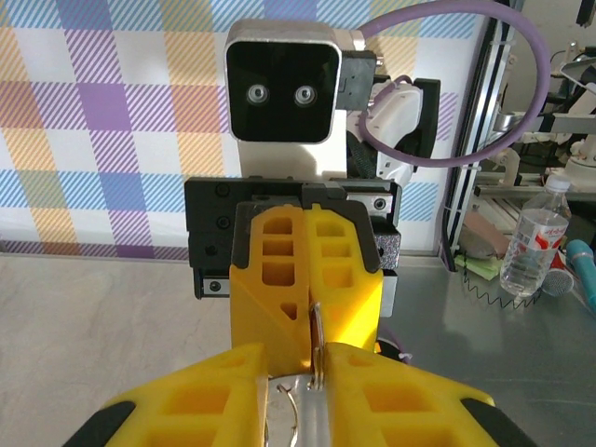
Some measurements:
Question: How much farther from the viewer is the point at (x=473, y=363) than the point at (x=227, y=232)? No need to be exact. Say it as you would aloud.
Answer: three hundred seventy-seven millimetres

Question: Tell me by how much the point at (x=122, y=29) is farther from the camera than the point at (x=302, y=253). No need to be exact. Say it as you would aloud.
Answer: five hundred twelve millimetres

Question: What's the distance to the point at (x=551, y=240) from the camera position? No need to be exact. Say it as you would aloud.
Answer: six hundred sixteen millimetres

Question: If you measured straight from the point at (x=122, y=29) to the point at (x=473, y=363) with a ruler, what would you get? No need to be exact. Say it as you would aloud.
Answer: seven hundred ninety-six millimetres

